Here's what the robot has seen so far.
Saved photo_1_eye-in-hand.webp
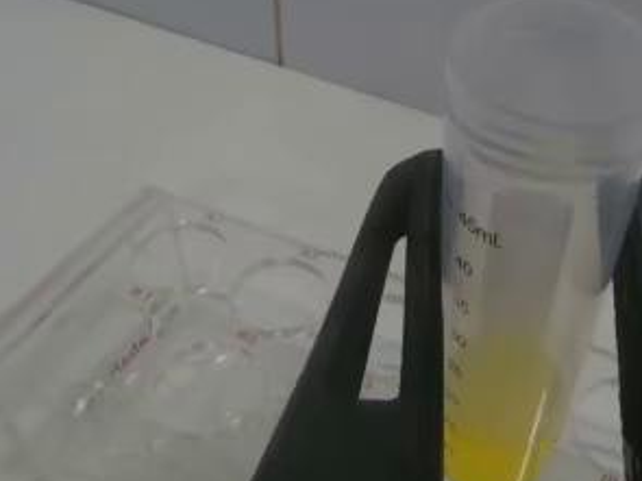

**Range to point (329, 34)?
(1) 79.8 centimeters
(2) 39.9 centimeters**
2

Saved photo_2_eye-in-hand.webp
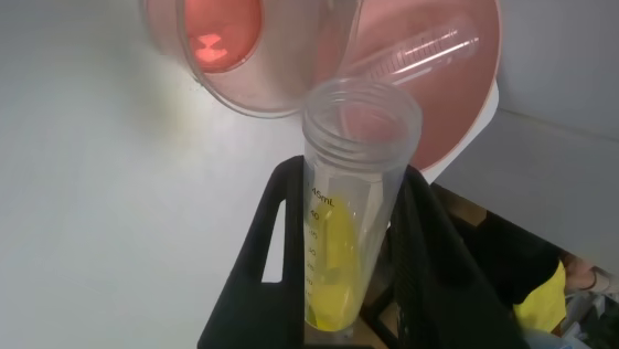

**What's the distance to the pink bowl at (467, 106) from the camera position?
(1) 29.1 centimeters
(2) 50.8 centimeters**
1

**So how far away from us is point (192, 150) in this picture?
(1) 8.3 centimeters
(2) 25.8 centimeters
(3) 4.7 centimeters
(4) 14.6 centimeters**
2

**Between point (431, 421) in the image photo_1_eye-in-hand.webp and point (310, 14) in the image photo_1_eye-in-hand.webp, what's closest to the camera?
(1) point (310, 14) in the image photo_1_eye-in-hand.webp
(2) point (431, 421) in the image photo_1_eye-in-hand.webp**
2

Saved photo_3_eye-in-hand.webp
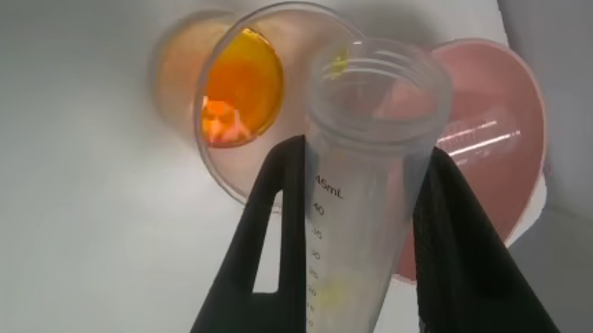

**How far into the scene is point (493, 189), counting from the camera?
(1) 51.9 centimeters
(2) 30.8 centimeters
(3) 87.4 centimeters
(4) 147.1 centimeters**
2

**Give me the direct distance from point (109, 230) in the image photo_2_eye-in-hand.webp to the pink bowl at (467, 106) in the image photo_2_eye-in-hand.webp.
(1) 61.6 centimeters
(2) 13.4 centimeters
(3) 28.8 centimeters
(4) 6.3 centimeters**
3

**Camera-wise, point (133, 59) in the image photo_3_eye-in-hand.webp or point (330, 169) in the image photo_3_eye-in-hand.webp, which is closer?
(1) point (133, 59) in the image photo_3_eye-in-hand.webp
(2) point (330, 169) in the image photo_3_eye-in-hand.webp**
2

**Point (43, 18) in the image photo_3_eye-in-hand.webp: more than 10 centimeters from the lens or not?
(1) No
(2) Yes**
2

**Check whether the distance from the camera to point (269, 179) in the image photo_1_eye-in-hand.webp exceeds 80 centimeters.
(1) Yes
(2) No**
2

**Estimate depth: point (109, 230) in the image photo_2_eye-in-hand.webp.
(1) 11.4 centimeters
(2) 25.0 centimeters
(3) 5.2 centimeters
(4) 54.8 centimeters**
2

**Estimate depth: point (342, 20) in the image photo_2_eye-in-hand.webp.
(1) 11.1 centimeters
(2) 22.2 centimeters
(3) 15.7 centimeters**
2

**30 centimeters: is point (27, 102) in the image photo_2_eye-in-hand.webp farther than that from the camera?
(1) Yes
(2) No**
2

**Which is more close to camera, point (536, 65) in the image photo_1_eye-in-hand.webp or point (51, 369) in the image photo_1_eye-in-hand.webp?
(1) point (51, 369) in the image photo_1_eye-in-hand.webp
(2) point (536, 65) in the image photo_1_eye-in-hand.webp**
2

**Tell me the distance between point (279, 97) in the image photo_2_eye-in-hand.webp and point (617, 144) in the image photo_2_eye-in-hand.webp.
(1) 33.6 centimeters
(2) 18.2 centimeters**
1

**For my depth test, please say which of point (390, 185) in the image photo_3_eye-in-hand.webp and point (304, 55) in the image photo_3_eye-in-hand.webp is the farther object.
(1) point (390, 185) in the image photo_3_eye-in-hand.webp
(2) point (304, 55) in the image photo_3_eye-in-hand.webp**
2

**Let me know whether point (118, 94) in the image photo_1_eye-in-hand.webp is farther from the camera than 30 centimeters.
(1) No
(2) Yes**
2

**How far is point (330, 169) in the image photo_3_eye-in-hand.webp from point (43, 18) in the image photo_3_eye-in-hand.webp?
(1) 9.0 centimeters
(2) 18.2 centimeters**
2

